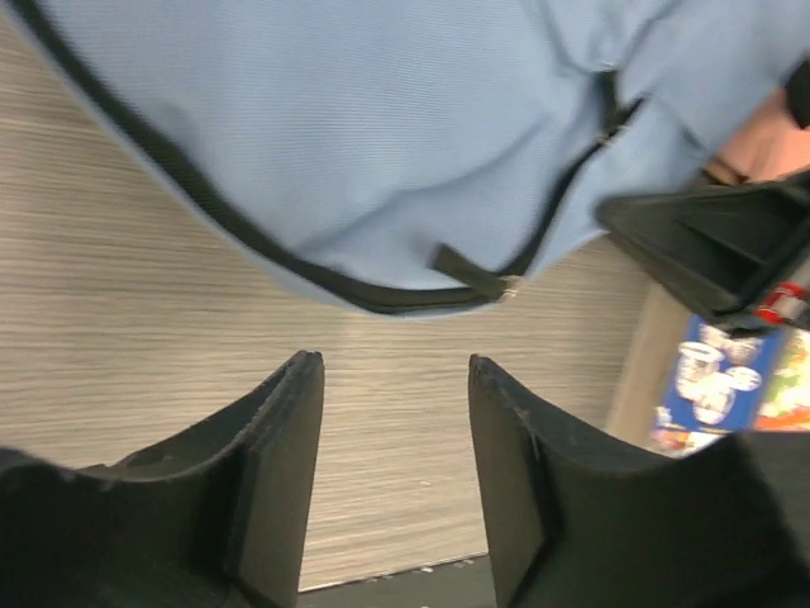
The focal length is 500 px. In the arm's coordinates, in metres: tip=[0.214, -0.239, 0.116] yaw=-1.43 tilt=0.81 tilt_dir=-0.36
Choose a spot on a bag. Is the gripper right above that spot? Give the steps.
Bag: pixel (403, 157)
Going straight down, the gripper lands at: (302, 308)
Gap right in the picture ≈ 0.037 m
Gap up in the picture ≈ 0.067 m
Picture right, in the arm's axes = (cos(yaw), sin(yaw)) = (cos(-1.43), sin(-1.43)) = (0.140, -0.990)
Picture up, in the arm's axes = (-sin(yaw), cos(yaw)) = (0.990, 0.140)
Move = gap right · picture right + gap up · picture up = 0.037 · (0.140, -0.990) + 0.067 · (0.990, 0.140) = (0.072, -0.027) m
New position = tip + move = (0.214, -0.239) + (0.072, -0.027) = (0.286, -0.266) m
Length of the move = √(0.072² + (-0.027)²) = 0.077 m
Lined up (within 0.02 m)? 0.077 ≥ 0.02, so no
